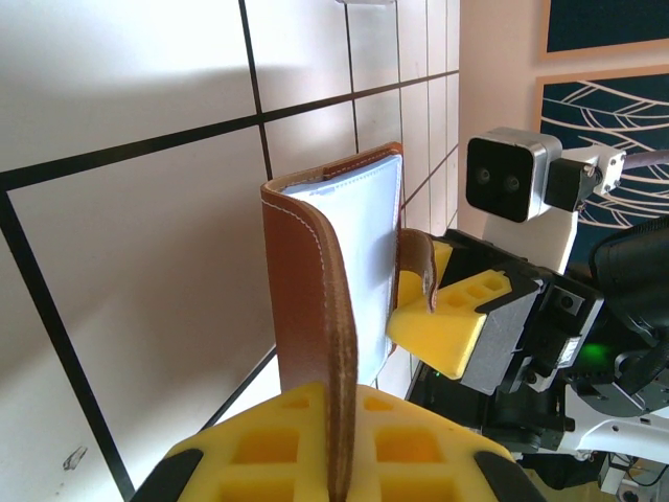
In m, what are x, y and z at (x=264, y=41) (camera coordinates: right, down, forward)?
(-0.027, -0.085, 0.165)

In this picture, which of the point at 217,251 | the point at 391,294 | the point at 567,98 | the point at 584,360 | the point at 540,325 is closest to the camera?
the point at 217,251

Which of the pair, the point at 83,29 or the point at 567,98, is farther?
the point at 567,98

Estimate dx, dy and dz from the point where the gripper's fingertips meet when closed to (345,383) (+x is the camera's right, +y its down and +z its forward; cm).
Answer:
(0.1, -1.4, -3.0)

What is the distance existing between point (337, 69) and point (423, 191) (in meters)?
0.233

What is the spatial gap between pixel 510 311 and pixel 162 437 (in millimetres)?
149

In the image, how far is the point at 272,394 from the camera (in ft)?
0.628

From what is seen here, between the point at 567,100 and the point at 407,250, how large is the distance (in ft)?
1.820

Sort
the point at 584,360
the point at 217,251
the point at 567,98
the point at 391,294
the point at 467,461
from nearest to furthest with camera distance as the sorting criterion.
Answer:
the point at 467,461
the point at 217,251
the point at 391,294
the point at 584,360
the point at 567,98

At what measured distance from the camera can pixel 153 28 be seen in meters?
0.117

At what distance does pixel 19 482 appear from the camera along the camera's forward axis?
0.308 feet

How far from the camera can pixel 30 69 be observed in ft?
0.293

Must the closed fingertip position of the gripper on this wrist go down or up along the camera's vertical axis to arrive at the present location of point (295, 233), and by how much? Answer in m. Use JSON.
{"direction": "up", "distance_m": 0.039}

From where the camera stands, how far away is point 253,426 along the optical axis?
72 millimetres

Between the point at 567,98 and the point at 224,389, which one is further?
the point at 567,98

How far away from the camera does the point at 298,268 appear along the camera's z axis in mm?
102

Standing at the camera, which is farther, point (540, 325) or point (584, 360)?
point (584, 360)

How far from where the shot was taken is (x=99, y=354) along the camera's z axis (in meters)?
0.110

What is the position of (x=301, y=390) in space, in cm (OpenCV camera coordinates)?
(-0.6, 2.8, 8.5)

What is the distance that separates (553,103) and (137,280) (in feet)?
2.121

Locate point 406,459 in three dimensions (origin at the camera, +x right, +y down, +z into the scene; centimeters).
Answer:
(1.3, 3.7, 7.3)

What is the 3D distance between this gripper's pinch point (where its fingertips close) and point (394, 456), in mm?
23

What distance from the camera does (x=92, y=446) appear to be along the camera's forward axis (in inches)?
4.32

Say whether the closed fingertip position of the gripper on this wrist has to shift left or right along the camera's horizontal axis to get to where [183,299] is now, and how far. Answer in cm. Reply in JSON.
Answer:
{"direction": "left", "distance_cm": 5.1}

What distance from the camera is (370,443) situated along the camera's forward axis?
6.6cm

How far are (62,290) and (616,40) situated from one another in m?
0.691

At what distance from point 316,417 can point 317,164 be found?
159 millimetres
